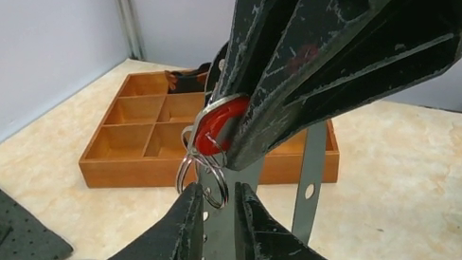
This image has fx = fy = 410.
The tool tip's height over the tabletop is 271 mm.
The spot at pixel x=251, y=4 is 340 mm above the tabletop.
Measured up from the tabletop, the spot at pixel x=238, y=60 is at 324 mm.
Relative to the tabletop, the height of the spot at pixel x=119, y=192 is 0 mm.
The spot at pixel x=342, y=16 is 343 mm above the tabletop.
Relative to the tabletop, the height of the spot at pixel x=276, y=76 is 324 mm.
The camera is 374 mm above the tabletop.
